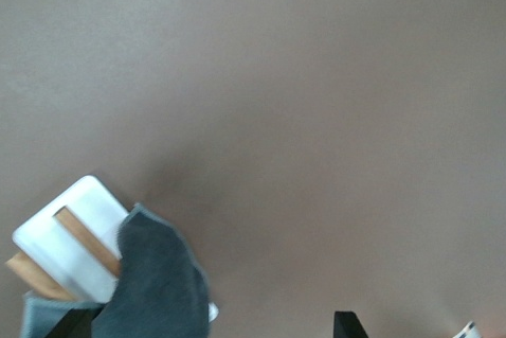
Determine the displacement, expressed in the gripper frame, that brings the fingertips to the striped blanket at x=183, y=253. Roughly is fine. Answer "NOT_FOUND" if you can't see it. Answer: NOT_FOUND
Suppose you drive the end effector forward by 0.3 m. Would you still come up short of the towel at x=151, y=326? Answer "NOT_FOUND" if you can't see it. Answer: No.
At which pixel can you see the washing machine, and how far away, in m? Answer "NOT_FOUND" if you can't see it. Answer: NOT_FOUND
